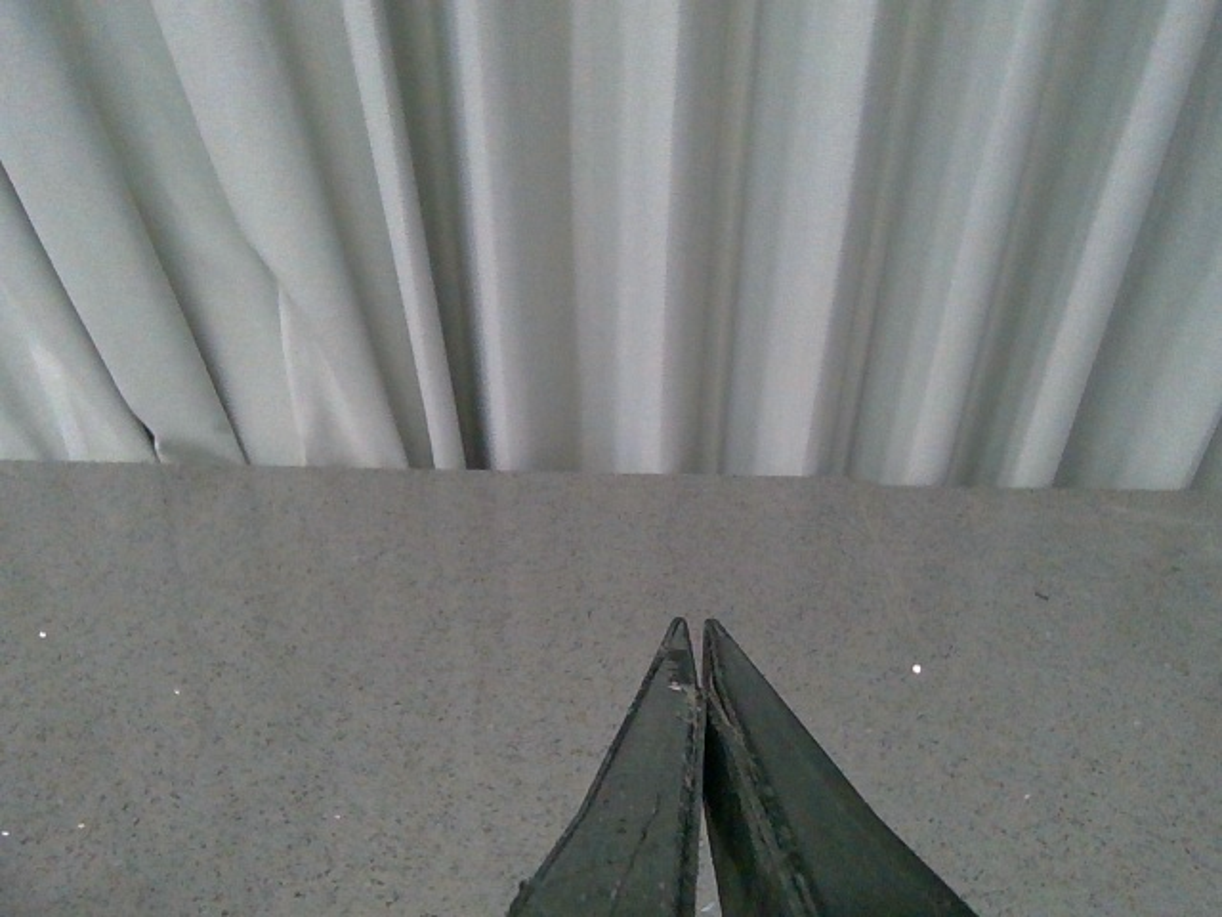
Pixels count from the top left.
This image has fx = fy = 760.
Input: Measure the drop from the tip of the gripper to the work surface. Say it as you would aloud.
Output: Two hundred eighty-five millimetres
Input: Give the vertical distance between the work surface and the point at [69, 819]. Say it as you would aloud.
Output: Zero millimetres
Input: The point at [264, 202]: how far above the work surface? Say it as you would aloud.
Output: Two hundred forty-two millimetres
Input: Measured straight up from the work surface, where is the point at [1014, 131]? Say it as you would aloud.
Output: Two hundred eighty-nine millimetres
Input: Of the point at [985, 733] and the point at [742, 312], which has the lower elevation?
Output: The point at [985, 733]
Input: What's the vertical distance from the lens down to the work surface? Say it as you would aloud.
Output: Three hundred fifty-five millimetres
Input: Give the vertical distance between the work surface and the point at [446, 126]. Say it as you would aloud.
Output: Two hundred eighty-eight millimetres
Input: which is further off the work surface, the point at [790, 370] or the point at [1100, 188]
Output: The point at [1100, 188]
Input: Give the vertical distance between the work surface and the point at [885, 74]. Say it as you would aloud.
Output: Three hundred twenty-four millimetres
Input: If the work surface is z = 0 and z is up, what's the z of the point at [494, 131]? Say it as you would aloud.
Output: Two hundred eighty-eight millimetres
